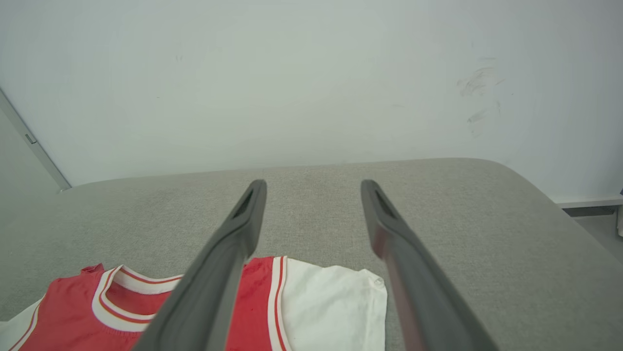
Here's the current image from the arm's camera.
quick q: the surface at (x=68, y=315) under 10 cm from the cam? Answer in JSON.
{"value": false}

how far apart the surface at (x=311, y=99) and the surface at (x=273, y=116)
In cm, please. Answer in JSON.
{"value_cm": 11.8}

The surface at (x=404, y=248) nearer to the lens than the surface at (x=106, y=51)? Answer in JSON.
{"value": true}

